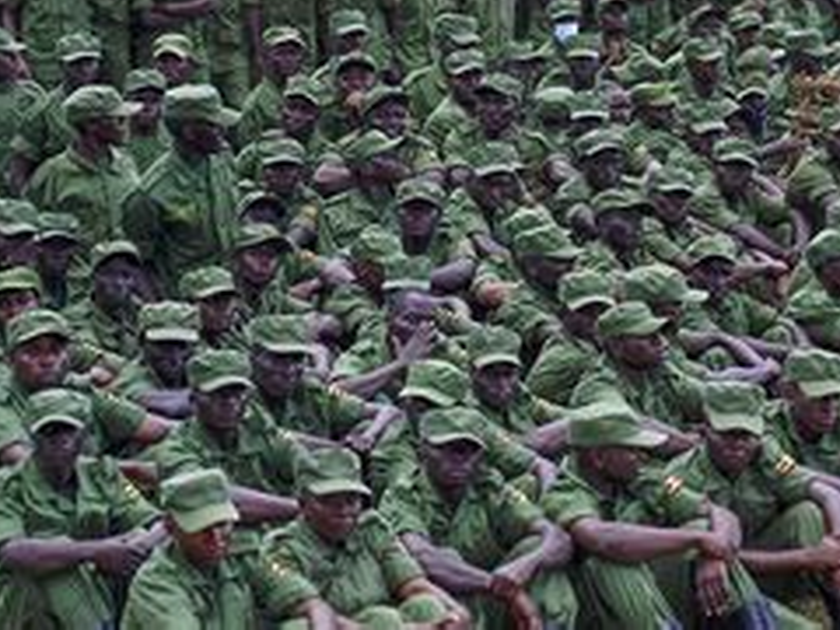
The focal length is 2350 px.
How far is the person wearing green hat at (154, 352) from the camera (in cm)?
693.4
